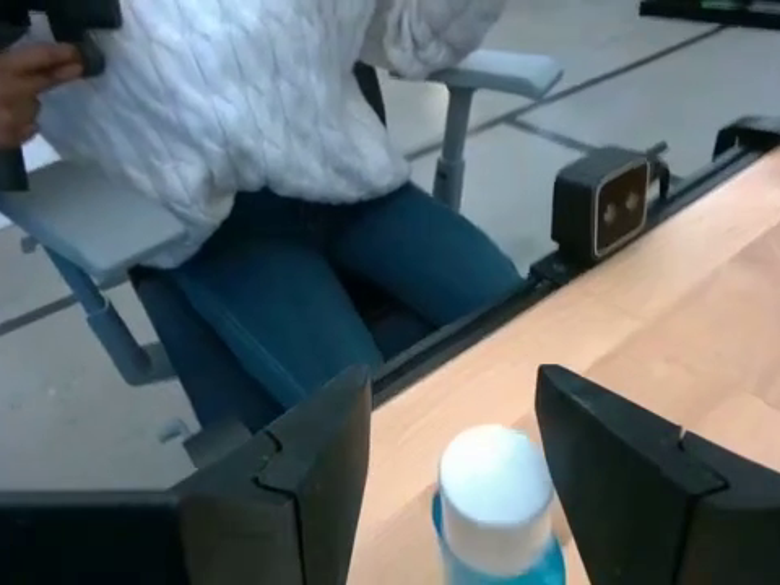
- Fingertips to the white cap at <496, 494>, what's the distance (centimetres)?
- Close to 2.3 centimetres.
